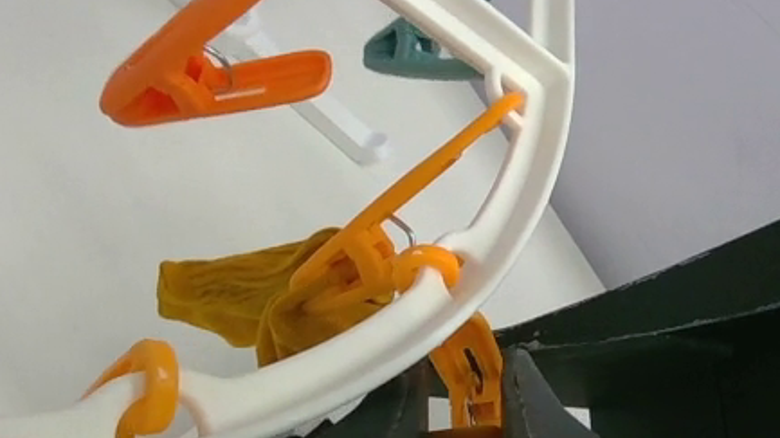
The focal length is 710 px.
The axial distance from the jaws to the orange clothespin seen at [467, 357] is 0.009 m.
